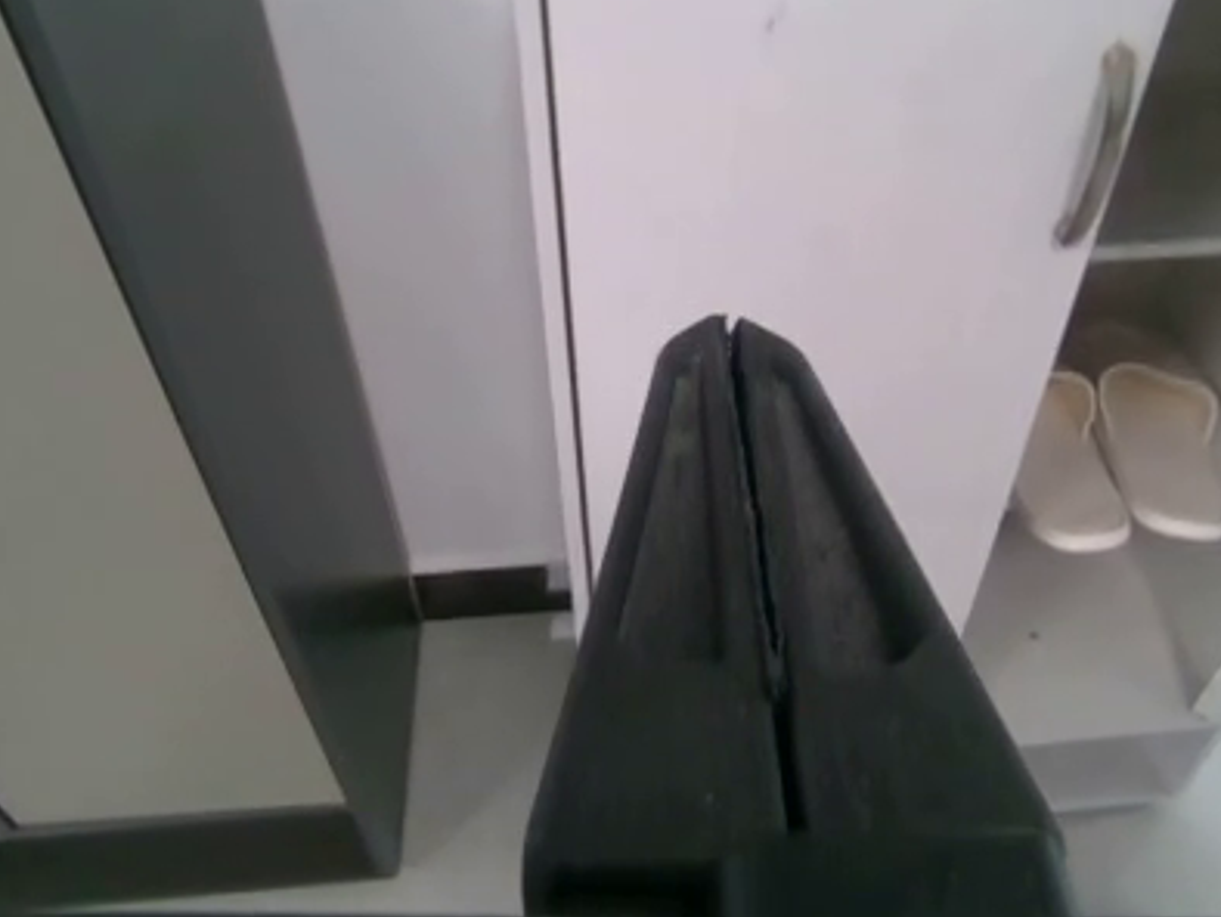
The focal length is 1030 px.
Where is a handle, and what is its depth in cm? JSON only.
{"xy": [1117, 63], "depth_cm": 39.1}
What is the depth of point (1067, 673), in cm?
80.4
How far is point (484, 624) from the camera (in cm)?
99.1
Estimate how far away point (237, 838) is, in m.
0.761
